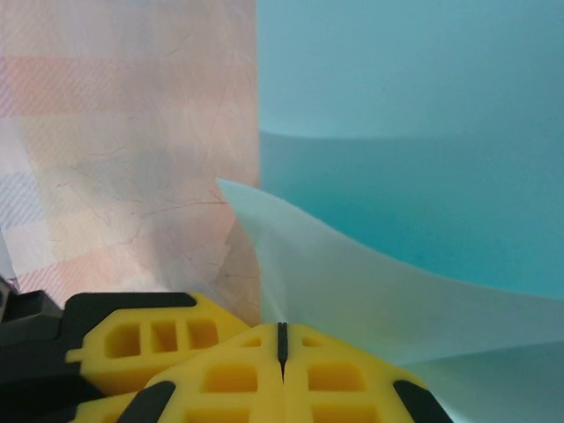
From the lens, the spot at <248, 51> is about 9.4 cm away.
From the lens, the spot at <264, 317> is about 12.2 cm away.
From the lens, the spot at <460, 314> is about 7.4 cm away.
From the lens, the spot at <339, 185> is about 8.6 cm away.
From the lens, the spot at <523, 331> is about 6.6 cm away.
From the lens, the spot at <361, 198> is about 8.3 cm away.
